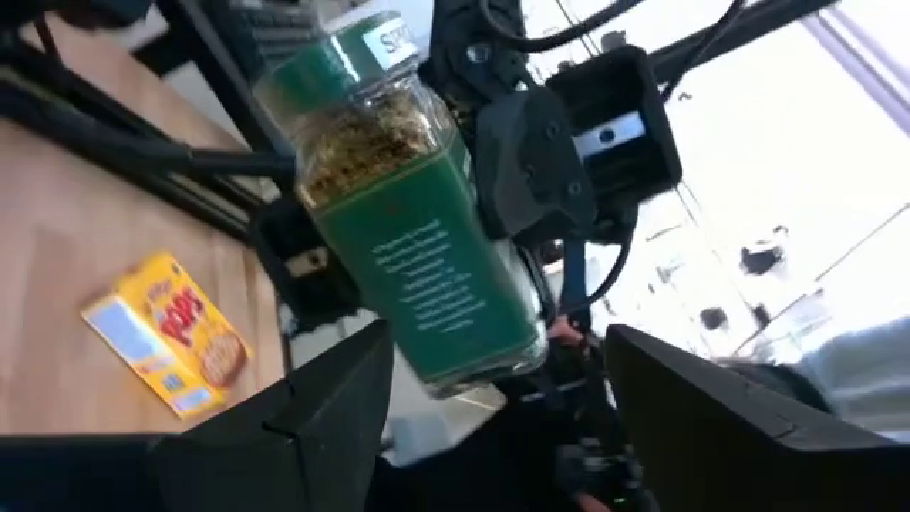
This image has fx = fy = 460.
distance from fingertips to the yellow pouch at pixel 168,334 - 351 mm
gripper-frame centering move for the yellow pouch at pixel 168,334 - 242 mm left, then 124 mm down
